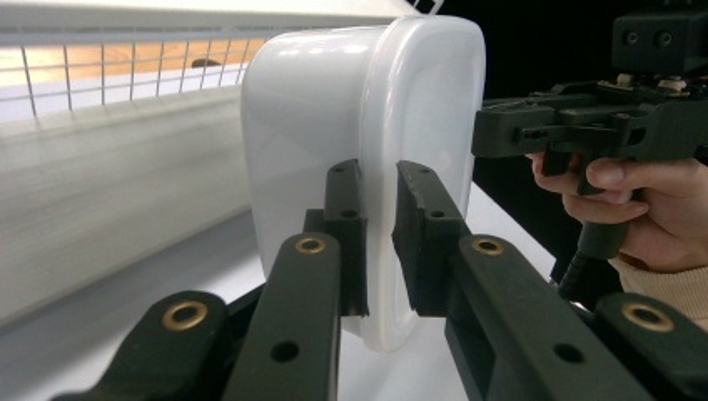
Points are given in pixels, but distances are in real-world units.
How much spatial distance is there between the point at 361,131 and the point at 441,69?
0.219 ft

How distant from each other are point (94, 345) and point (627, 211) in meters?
0.35

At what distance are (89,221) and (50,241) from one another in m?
0.03

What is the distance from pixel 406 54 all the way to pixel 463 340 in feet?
0.28

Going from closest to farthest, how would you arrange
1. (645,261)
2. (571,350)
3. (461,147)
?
(571,350) < (461,147) < (645,261)

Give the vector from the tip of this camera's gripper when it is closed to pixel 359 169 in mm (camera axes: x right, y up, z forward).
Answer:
(-3, 6, 13)

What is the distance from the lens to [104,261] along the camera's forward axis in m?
0.25

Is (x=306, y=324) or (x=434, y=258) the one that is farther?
(x=434, y=258)

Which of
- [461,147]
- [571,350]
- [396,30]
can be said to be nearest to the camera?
[571,350]

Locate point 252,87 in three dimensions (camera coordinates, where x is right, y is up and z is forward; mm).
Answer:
(-41, 46, 147)

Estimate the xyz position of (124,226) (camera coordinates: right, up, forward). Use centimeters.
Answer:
(-17.5, -1.9, 27.4)

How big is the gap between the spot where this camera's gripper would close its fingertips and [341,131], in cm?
3.0

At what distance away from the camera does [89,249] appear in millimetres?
253

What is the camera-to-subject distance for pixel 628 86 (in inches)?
8.53

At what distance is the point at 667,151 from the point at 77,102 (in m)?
0.44

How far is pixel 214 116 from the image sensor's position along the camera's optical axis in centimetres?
39.1

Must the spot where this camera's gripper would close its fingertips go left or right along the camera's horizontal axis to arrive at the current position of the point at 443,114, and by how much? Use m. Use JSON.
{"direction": "right", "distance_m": 0.038}

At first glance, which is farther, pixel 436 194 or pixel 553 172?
pixel 553 172

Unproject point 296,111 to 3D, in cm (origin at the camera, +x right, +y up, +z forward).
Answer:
(-2.2, 3.4, 13.6)

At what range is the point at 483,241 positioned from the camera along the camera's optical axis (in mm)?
77

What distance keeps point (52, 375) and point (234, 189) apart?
185mm

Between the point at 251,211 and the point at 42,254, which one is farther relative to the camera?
the point at 251,211

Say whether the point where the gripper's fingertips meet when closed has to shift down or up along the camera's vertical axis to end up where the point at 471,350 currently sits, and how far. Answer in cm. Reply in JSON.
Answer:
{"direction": "down", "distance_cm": 3.4}

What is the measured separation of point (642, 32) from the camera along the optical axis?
20.5 centimetres

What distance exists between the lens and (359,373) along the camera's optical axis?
1.002 ft

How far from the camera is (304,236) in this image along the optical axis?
0.08m

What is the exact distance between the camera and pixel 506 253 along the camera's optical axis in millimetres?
73
